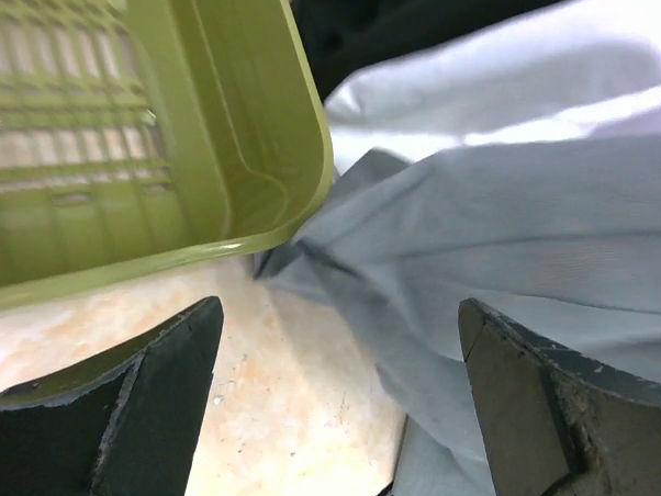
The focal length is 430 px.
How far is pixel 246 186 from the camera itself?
36.8 centimetres

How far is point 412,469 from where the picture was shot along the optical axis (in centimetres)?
43.7

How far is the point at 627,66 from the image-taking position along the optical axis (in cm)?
27.0

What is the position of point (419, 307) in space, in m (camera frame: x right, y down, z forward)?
(0.056, 0.037, 0.267)

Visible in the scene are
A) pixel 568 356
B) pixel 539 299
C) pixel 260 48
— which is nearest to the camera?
pixel 568 356

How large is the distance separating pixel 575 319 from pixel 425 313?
8.3 centimetres

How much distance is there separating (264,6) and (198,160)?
0.147 meters

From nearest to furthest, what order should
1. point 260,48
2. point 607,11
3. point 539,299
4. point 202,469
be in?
point 539,299 < point 607,11 < point 260,48 < point 202,469

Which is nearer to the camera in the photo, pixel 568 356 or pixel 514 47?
pixel 568 356

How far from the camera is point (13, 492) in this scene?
0.060 meters

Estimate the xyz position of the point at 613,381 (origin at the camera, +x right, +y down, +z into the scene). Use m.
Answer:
(0.051, 0.024, 0.076)

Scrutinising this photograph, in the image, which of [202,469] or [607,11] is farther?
[202,469]

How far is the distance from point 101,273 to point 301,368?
262 mm

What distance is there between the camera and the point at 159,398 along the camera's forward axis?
0.326ft

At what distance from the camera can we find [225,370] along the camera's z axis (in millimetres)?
383

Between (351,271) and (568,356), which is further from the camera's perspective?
(351,271)

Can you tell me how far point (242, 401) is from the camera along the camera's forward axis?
1.259ft

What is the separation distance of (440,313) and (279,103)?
0.620ft

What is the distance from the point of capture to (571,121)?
12.49 inches

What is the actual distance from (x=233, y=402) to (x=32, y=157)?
0.835ft

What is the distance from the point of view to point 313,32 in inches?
20.31

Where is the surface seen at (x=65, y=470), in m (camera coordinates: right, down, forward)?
(-0.041, 0.035, 0.066)

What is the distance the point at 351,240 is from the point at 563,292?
12.5 centimetres
